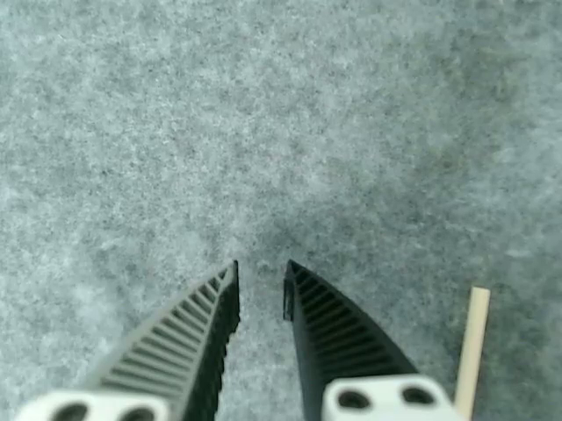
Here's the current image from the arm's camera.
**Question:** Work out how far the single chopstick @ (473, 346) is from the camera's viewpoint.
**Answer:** 135mm.

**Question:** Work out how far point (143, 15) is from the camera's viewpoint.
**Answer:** 147mm.

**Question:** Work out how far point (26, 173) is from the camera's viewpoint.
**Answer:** 151mm.

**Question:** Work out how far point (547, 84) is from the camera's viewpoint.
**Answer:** 137mm.

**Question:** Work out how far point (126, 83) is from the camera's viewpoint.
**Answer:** 147mm.

